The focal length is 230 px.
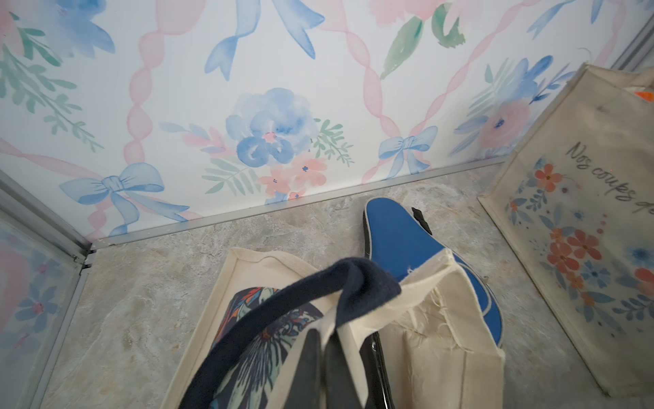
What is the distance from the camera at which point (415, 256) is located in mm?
376

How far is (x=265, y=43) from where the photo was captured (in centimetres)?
31.1

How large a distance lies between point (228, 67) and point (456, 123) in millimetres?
476

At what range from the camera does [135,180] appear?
0.386 metres

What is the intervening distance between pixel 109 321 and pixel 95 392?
0.276ft

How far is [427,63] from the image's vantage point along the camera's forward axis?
0.399m

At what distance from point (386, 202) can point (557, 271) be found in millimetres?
280

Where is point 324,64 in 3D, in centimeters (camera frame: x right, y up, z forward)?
(0.3, 20.8, 35.1)

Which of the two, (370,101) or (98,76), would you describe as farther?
(370,101)

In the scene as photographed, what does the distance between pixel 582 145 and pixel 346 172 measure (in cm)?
36.2

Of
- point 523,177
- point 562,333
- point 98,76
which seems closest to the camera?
point 98,76

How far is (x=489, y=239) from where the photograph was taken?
443 mm

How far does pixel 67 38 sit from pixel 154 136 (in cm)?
12.4

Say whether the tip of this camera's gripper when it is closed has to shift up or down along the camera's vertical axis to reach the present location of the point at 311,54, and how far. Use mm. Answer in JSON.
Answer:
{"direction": "up", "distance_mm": 263}

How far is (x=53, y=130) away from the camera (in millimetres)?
306

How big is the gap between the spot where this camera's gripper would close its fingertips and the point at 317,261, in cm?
31.2

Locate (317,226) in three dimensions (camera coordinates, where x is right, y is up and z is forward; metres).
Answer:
(-0.009, -0.033, 0.454)

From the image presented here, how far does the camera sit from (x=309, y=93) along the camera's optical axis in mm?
374

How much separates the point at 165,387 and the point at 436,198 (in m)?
0.555

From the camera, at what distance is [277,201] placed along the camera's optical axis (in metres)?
0.510

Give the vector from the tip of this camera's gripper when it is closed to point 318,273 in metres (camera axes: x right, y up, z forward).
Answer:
(-0.002, 0.017, 0.031)

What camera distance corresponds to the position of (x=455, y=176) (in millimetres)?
558

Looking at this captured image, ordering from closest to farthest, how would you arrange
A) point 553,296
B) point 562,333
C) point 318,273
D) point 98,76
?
point 318,273, point 98,76, point 562,333, point 553,296

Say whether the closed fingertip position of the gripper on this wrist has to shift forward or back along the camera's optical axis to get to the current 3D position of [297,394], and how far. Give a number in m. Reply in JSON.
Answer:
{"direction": "back", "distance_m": 0.033}

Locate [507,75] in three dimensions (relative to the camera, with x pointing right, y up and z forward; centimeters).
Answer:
(37.7, 25.4, 46.5)

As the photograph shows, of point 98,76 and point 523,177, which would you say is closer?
point 98,76

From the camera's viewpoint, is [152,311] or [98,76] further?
[152,311]
